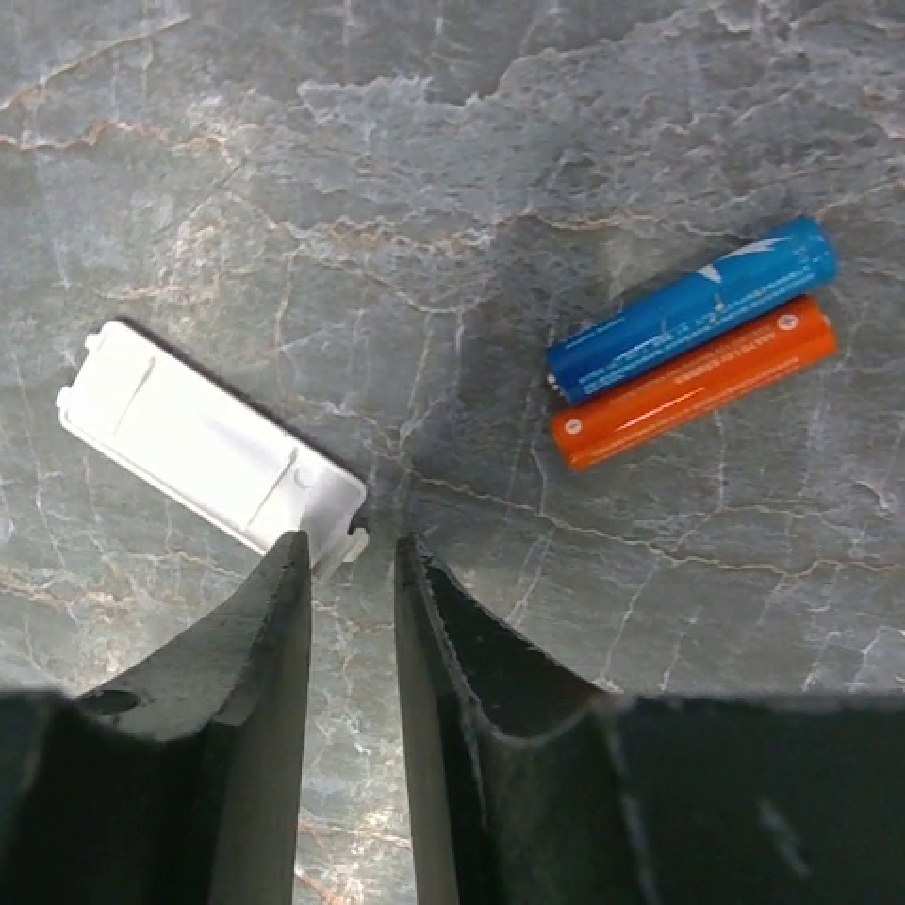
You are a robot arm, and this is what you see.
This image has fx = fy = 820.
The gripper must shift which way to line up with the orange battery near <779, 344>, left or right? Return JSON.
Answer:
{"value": "right"}
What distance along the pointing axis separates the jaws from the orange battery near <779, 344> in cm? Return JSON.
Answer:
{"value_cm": 0.7}
